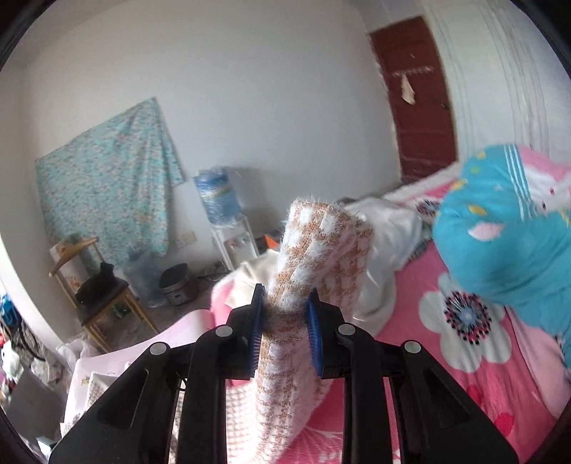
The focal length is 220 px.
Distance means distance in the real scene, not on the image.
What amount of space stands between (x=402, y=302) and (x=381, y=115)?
273.1cm

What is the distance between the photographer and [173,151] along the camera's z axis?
149.7 centimetres

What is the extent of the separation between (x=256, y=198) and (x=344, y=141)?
1.154 meters

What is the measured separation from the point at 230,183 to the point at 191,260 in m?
0.745

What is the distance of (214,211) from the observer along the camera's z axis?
61.82 inches

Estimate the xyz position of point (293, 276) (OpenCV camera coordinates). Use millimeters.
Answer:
(5, 18, 97)

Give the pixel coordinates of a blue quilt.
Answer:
(507, 228)

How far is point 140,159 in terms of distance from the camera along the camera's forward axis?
1.378m

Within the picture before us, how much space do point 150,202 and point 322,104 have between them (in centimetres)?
184.8

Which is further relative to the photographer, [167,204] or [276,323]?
[167,204]

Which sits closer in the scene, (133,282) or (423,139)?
(133,282)

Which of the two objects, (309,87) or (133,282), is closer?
(133,282)

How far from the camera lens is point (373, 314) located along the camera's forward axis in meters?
0.372

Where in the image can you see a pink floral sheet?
(464, 339)

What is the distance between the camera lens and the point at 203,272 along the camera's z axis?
69.58 inches

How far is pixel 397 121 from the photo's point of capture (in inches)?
89.57

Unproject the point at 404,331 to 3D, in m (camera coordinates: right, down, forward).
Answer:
(0.216, 0.168, 0.323)

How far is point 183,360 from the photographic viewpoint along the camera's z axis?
63 mm

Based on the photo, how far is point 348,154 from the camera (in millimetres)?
2196
